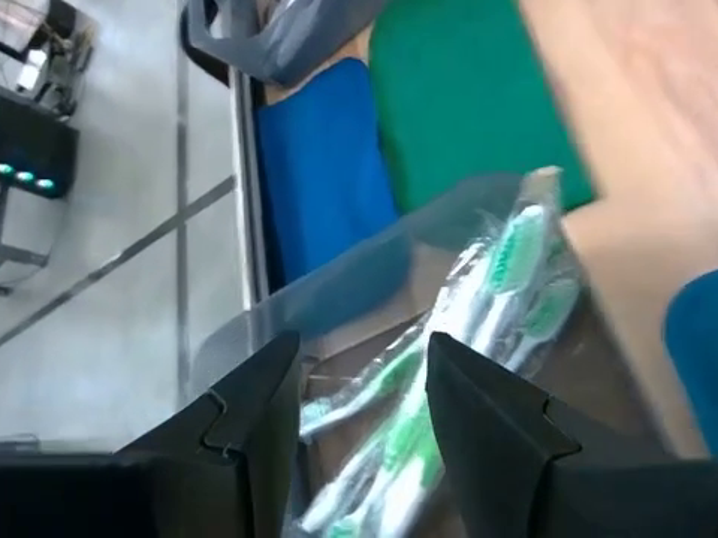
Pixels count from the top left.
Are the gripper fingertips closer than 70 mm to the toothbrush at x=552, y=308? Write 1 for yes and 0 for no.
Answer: 0
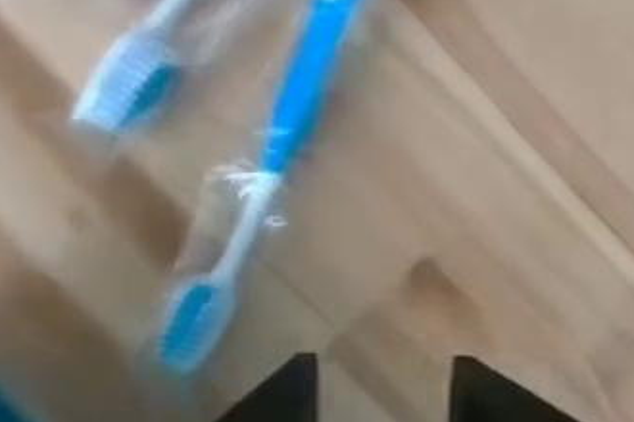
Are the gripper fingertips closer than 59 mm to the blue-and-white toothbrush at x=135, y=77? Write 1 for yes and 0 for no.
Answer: 0
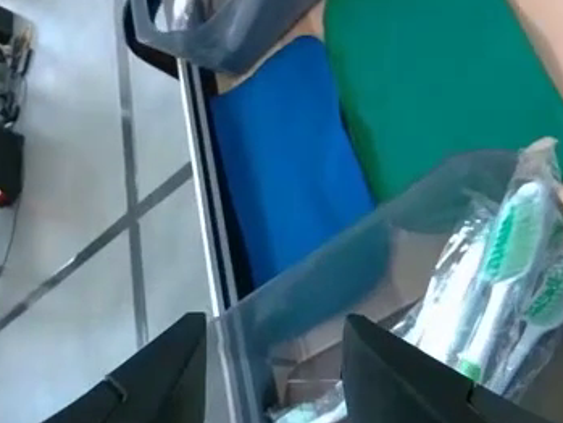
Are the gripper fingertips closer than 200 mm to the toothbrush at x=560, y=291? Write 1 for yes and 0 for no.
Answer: 1
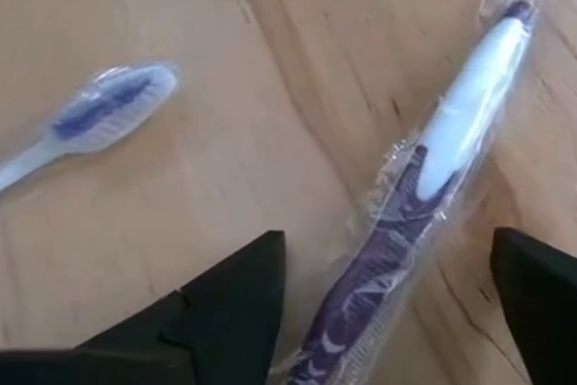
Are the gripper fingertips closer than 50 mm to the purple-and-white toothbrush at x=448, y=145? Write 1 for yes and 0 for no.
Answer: 1
